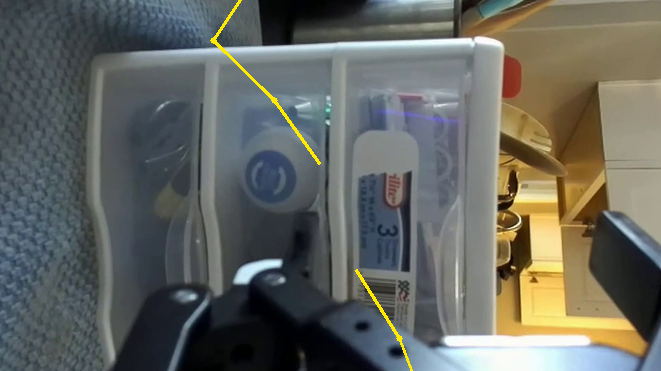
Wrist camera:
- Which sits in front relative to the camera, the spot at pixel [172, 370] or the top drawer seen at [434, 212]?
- The nearer one is the spot at pixel [172, 370].
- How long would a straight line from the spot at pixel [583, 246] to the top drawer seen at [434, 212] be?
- Around 207.4 centimeters, point to point.
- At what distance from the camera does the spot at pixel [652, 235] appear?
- Roughly 141.3 centimeters.
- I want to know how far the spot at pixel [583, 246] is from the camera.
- It's roughly 198.9 centimeters from the lens.
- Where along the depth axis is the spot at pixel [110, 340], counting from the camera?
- About 22.2 centimeters.
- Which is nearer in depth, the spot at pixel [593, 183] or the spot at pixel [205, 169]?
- The spot at pixel [205, 169] is closer.
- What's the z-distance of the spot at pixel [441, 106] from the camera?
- Roughly 18.0 centimeters from the viewpoint.
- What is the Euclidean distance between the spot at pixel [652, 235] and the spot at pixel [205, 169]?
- That's roughly 156.8 centimeters.
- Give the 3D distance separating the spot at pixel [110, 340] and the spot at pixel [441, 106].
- The distance is about 16.9 centimeters.
